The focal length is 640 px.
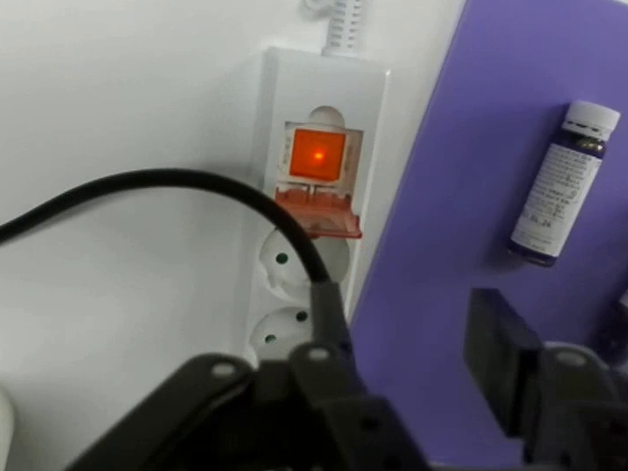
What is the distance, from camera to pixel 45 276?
306 mm

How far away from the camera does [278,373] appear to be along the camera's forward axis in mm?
128

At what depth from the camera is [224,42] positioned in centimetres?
28.2

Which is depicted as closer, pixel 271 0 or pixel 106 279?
pixel 271 0

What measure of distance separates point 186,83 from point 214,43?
21mm

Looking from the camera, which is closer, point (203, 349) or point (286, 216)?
point (286, 216)

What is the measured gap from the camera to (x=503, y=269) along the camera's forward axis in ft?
1.124

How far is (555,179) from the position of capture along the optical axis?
0.310m

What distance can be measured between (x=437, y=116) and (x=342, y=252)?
8.1cm

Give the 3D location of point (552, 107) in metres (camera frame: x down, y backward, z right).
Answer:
(-0.062, -0.316, 0.114)

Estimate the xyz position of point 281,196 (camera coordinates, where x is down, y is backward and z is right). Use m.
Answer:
(-0.016, -0.274, -0.014)

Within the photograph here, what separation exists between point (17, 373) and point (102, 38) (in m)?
0.172

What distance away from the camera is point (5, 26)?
0.267 metres

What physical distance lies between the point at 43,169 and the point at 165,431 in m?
0.222

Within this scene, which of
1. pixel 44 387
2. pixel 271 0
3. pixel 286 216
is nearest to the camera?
pixel 286 216

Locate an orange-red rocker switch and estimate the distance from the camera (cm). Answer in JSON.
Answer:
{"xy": [317, 154], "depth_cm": 27.1}

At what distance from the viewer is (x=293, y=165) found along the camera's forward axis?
10.67 inches

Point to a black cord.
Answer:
(175, 178)

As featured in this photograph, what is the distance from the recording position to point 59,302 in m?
0.311
